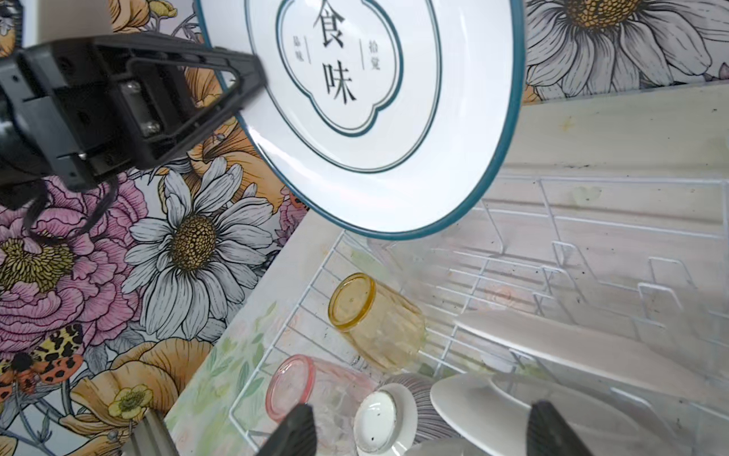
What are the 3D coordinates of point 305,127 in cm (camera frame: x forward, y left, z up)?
(22.2, 3.2, 5.4)

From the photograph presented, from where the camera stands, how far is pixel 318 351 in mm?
594

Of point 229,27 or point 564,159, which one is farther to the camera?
point 564,159

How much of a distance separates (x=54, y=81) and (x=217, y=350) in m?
0.66

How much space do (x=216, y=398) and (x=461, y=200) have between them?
0.66 meters

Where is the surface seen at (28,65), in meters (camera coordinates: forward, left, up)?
(0.199, 0.154, 0.072)

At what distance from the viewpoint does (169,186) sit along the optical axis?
2.578ft

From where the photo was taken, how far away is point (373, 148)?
0.646 feet

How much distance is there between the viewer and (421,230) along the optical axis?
0.633ft

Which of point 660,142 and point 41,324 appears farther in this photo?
point 41,324

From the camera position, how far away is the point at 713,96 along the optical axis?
1.270 feet

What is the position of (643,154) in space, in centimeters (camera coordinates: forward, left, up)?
(40.9, -33.6, 8.2)

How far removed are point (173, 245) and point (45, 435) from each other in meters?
0.33

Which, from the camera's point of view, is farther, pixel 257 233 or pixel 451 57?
pixel 257 233

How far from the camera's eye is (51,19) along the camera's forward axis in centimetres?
21.3

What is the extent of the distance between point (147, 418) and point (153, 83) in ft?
2.47

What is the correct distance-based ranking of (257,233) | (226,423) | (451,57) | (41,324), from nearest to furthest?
(451,57)
(226,423)
(41,324)
(257,233)

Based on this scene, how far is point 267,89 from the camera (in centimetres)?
22.4

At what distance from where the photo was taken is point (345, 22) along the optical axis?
0.560ft

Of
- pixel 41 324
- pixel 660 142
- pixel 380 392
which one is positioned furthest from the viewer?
pixel 41 324

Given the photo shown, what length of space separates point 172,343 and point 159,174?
0.31m

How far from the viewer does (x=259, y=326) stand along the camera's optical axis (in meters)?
0.74

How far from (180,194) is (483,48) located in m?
0.77
